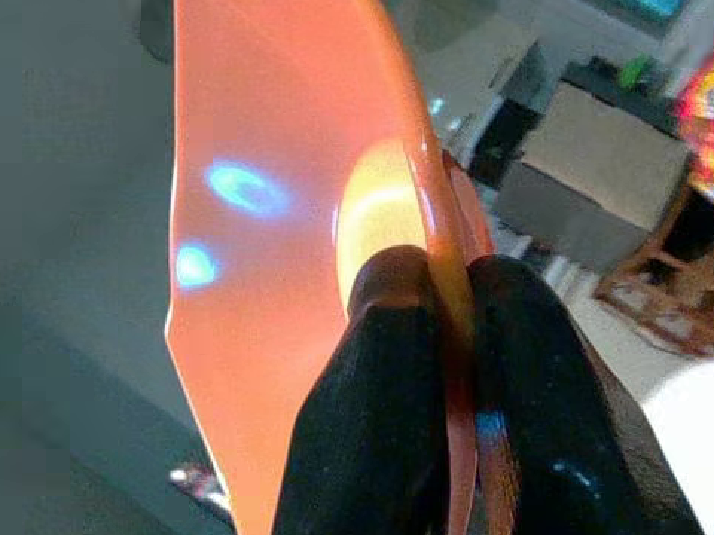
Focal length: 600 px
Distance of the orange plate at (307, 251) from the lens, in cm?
about 20.4 centimetres
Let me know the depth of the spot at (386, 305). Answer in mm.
about 74 millimetres
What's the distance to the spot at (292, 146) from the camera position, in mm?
about 184 millimetres
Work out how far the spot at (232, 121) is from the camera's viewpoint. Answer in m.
about 0.183 metres
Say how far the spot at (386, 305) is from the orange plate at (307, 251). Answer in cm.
about 13.2 centimetres
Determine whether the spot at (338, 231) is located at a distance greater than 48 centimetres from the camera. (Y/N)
N
